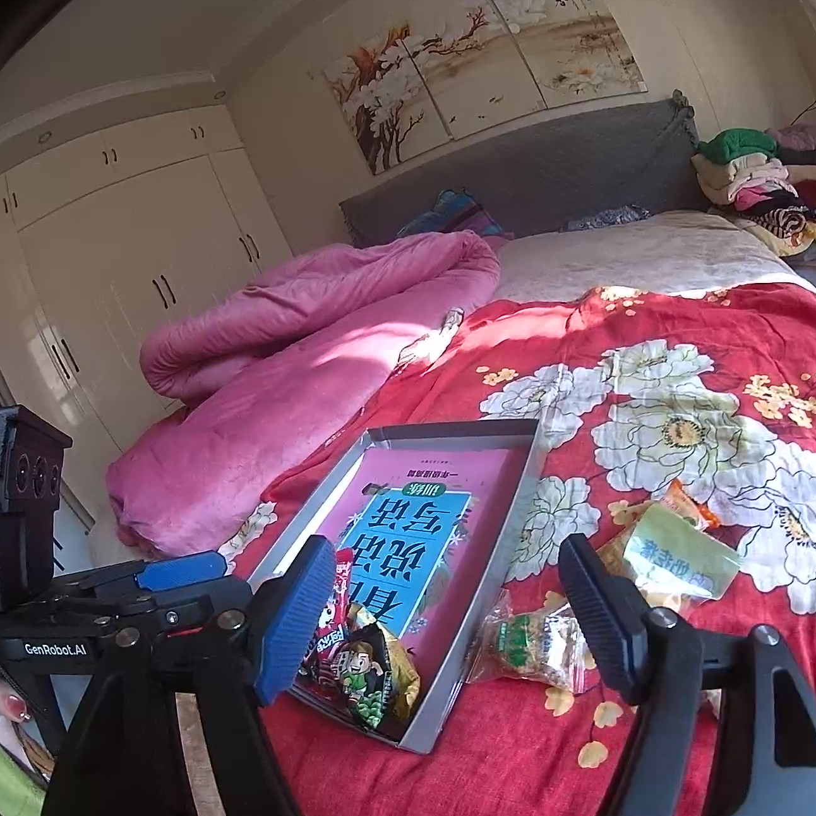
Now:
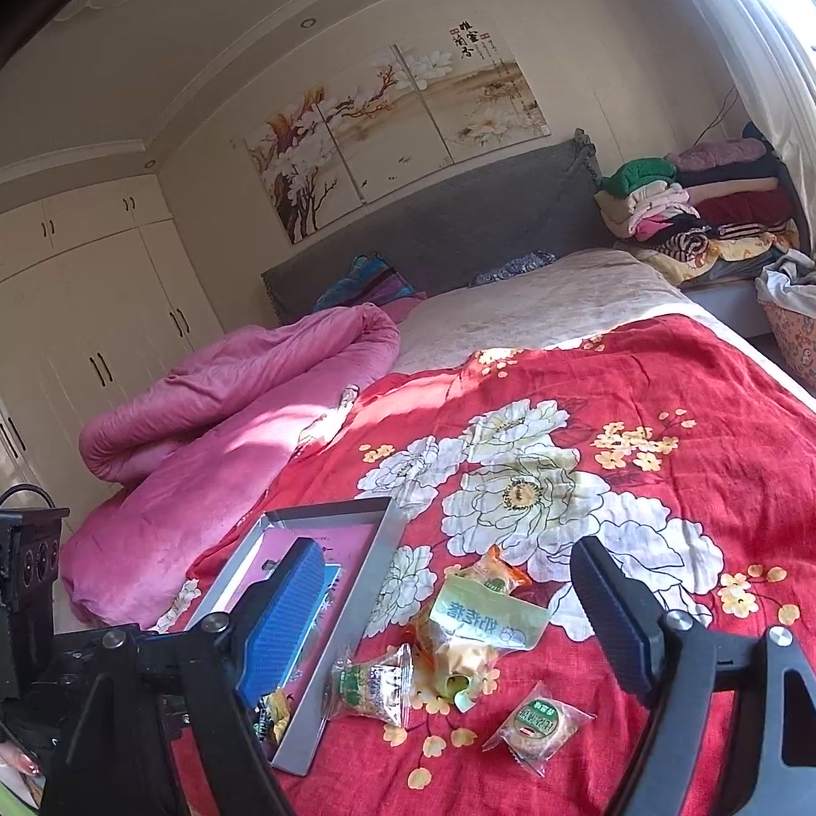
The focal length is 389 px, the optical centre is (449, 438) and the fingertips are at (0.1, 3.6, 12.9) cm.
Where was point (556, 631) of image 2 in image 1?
[745, 580]
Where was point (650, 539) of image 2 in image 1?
out of view
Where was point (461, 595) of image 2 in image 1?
[657, 532]
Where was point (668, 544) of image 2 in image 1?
out of view
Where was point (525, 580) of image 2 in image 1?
[713, 521]
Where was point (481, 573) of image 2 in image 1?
[671, 509]
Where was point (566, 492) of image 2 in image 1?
[732, 435]
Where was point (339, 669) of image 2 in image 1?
[497, 619]
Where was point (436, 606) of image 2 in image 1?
[630, 543]
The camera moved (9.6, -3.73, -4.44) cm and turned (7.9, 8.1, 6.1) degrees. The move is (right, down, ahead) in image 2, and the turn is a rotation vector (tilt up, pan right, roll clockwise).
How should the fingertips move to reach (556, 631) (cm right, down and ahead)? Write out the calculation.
Same point in image 1: (745, 580)
Lens distortion: too large to triangulate
Depth ~ 23.6 cm
Right of the camera ~ 7.3 cm
Down from the camera ~ 13.3 cm
Offset = (right, down, depth) - fingertips = (7.3, 13.3, 23.6) - (0.1, 3.6, 12.9) = (7.2, 9.7, 10.7) cm
Is that point where the fingertips would close? no
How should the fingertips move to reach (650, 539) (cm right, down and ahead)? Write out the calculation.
Same point in image 1: out of view, so can't triangulate
Depth ~ 25.8 cm
Right of the camera ~ 15.2 cm
Down from the camera ~ 7.6 cm
Offset = (right, down, depth) - fingertips = (15.2, 7.6, 25.8) - (0.1, 3.6, 12.9) = (15.1, 4.0, 12.9) cm
Is that point where the fingertips would close? no
